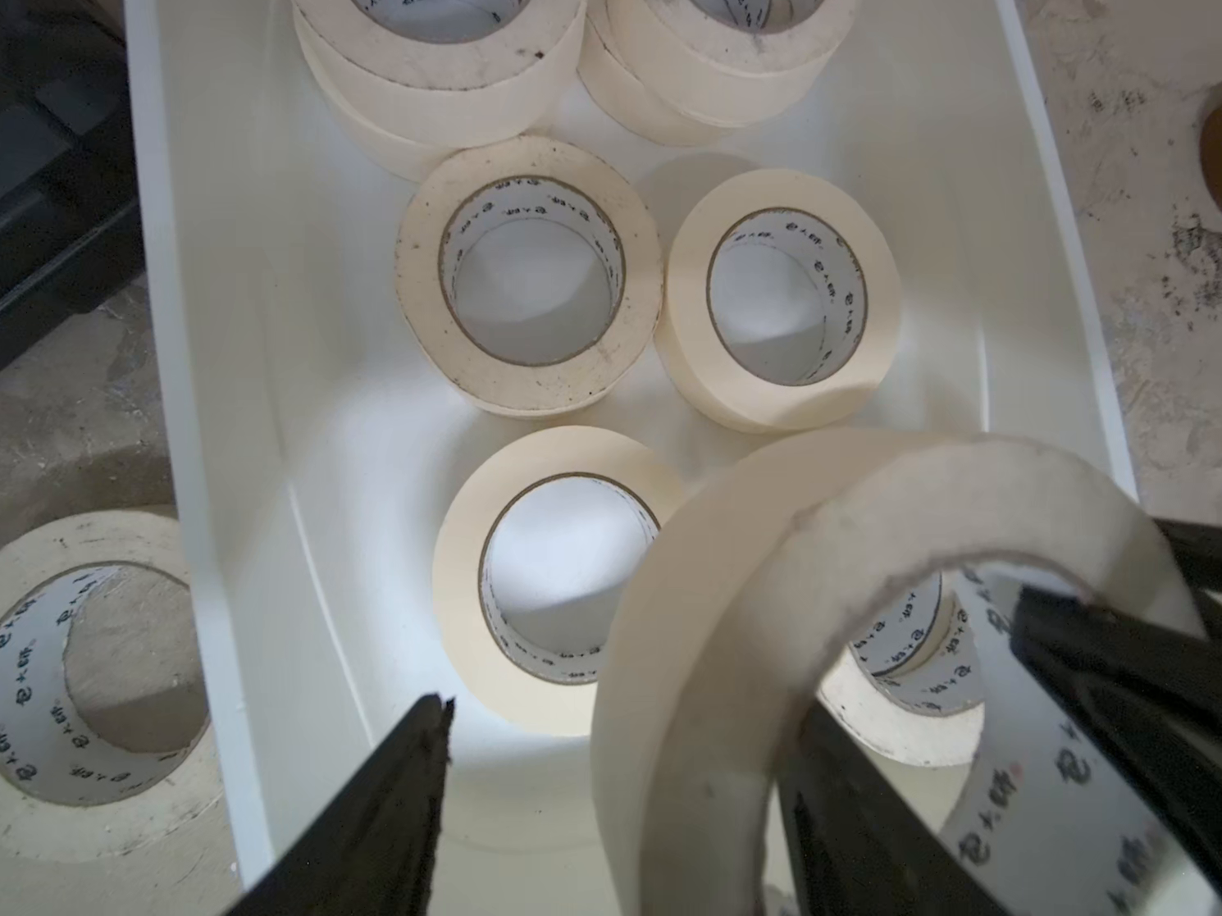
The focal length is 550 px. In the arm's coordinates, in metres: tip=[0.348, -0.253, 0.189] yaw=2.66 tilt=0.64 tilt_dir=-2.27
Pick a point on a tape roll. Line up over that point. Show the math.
Tape roll: at (64, 798)
Spot straight below the gripper: (624, 727)
Offset right in the picture ≈ -0.179 m
Offset up in the picture ≈ -0.061 m
Picture right, in the arm's axes = (cos(yaw), sin(yaw)) = (cos(2.66), sin(2.66)) = (-0.886, 0.463)
Picture up, in the arm's axes = (-sin(yaw), cos(yaw)) = (-0.463, -0.886)
Move = offset right × picture right + offset up × picture up = -0.179 × (-0.886, 0.463) + (-0.061) × (-0.463, -0.886) = (0.187, -0.029) m
Target = tip + move = (0.348, -0.253) + (0.187, -0.029) = (0.535, -0.282) m
Length of the move = √(0.187² + (-0.029)²) = 0.189 m
Lined up already (within 0.02 m)? 0.189 ≥ 0.02, so no
